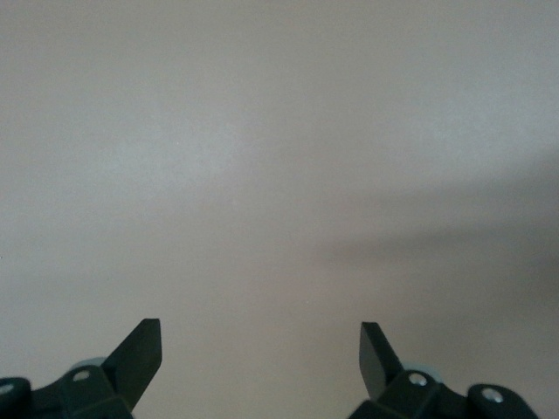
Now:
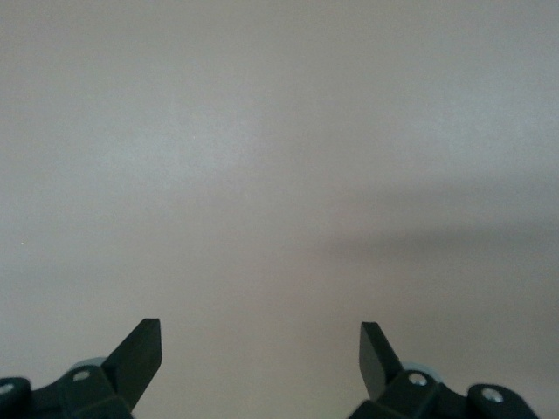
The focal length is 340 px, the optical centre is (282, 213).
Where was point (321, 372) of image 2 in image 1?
[318, 388]
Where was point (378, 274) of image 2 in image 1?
[375, 283]
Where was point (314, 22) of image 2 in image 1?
[301, 20]
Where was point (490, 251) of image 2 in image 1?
[492, 257]
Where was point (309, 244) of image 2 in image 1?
[301, 253]
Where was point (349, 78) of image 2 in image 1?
[339, 77]
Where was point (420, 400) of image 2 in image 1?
on the gripper
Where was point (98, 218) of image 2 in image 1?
[79, 230]
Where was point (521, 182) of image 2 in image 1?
[524, 183]
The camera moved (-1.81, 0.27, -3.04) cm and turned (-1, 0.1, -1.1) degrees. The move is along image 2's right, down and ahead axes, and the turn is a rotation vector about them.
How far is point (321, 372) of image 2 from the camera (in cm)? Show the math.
Match in image 1: (318, 388)
Lens distortion: small
Corrected for the turn = (318, 388) rotated by (1, -0.1, 1.1) degrees = (314, 381)
Shift in y = 381 - 372 = 9 px, too small to triangulate
Depth ≈ 64.2 cm
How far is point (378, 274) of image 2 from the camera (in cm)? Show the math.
Match in image 1: (375, 283)
Lens distortion: small
Corrected for the turn = (375, 283) rotated by (1, -0.1, 1.1) degrees = (373, 279)
Shift in x = 373 - 378 = -5 px, too small to triangulate
Depth ≈ 61.4 cm
